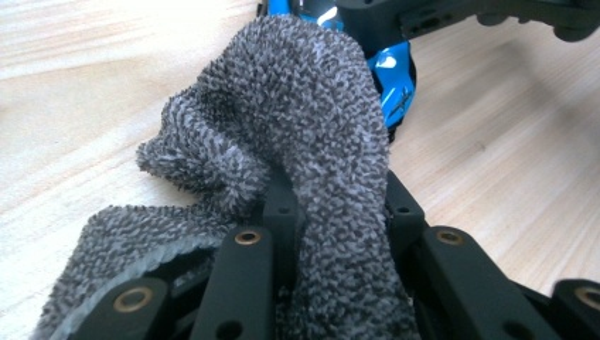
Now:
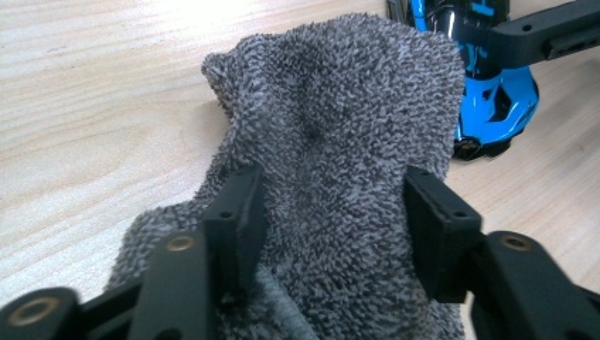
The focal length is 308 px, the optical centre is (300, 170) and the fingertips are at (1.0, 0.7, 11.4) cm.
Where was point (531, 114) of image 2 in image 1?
[408, 103]
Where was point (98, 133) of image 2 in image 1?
out of view
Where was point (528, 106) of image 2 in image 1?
[402, 94]
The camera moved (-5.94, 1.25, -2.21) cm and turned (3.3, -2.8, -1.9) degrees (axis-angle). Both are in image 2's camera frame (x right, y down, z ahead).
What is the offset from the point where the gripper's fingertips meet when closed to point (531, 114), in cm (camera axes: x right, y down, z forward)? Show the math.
Same point in image 1: (408, 103)
Lens distortion: small
With the camera's turn undone = (408, 103) rotated by (-3.3, 2.8, 1.9) degrees = (426, 124)
Disparity in x = 426 - 531 = -105 px
Pixels from centre = 426 - 300 = 126 px
Depth = (focal length * move right - pixels from centre * move ahead) / disparity = (308 * (-5.94) - 126 * (-2.21)) / (-105) = (-1829.52 - (-278.46)) / (-105) = -1551.06 / (-105) = 14.8 cm
Right of the camera = (x - centre x) * depth / focal length = (531 - 300) * 14.8 / 308 = 11.1 cm
Down from the camera = (y - centre y) * depth / focal length = (114 - 170) * 14.8 / 308 = -2.7 cm
Offset = (right, down, depth) - fingertips = (11.1, -2.7, 14.8) - (1.0, 0.7, 11.4) = (10.1, -3.4, 3.4) cm
Between the fingers? no
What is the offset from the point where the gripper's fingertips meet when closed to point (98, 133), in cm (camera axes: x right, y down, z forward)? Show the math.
Same point in image 1: out of view, so can't triangulate
Depth ≈ 11.6 cm
Right of the camera = (x - centre x) * depth / focal length = (98 - 300) * 11.6 / 308 = -7.6 cm
Down from the camera = (y - centre y) * depth / focal length = (133 - 170) * 11.6 / 308 = -1.4 cm
Offset = (right, down, depth) - fingertips = (-7.6, -1.4, 11.6) - (1.0, 0.7, 11.4) = (-8.6, -2.1, 0.2) cm
Between the fingers? no
